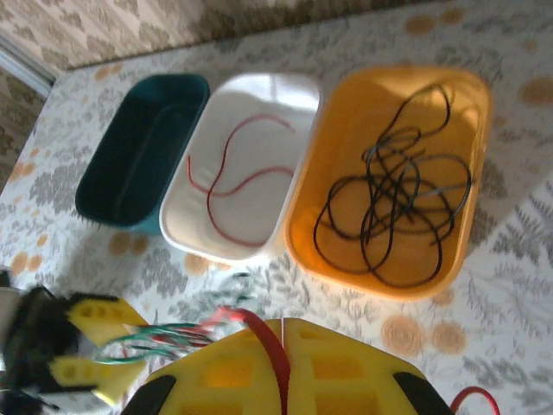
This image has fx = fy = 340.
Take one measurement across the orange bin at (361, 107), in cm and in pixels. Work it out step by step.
Actual size ≈ 16.3 cm
Edge pixels: (307, 157), (476, 194)
Size in pixels = √((476 − 307)² + (194 − 157)²) = 173 px
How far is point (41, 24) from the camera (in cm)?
65.6
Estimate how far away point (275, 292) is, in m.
0.39
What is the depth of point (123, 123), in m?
0.52
